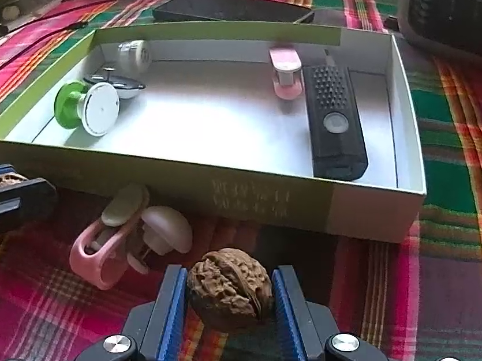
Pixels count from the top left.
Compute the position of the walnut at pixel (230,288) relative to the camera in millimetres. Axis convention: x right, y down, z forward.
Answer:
[1, 32, 109]
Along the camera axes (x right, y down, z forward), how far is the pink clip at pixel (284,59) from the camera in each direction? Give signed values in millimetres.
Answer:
[38, -83, 218]
